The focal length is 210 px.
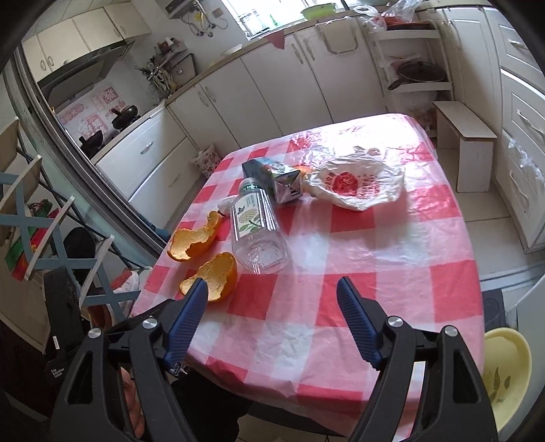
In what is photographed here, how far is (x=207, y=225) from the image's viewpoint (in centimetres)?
35.3

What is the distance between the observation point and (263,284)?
23.7 centimetres

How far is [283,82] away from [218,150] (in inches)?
30.75

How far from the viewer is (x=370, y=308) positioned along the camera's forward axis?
3.36 inches

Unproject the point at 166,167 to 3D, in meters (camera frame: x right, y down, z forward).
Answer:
(-0.772, -0.443, 1.333)

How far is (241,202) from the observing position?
26.7cm

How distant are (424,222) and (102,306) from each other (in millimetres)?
746

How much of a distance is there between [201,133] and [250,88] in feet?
1.846

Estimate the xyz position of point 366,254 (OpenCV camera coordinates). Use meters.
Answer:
(0.097, 0.027, 0.201)

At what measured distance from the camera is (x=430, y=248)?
165 millimetres

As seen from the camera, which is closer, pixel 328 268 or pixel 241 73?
pixel 328 268

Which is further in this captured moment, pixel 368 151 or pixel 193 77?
pixel 193 77

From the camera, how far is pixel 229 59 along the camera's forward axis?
966 mm

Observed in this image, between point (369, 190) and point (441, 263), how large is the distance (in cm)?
14.0

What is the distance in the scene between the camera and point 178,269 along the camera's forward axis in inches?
12.80

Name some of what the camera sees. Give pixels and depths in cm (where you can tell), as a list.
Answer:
- low white stool (467,143)
- yellow bin (504,371)
- small drink carton (276,180): 27.6 cm
- empty clear plastic bottle (255,226)
- red-and-white checked cloth (392,265): 17.8 cm

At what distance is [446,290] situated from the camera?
0.429ft
